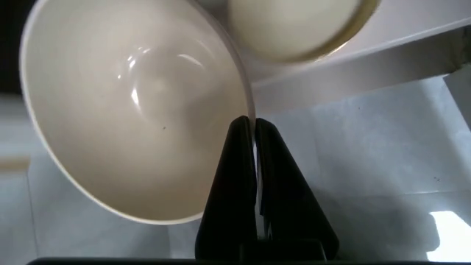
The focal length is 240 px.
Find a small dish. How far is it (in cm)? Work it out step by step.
Pixel: (294, 26)
Edges: (233, 31), (358, 31)
Size in pixels = 358 - 233 = 125 px
True size ~ 14.4 cm
Distance from the camera = focal length * true size / size in pixels = 240 * 14.4 / 125 = 27.6 cm
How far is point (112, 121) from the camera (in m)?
0.19
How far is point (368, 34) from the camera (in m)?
0.24
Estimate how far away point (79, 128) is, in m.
0.17
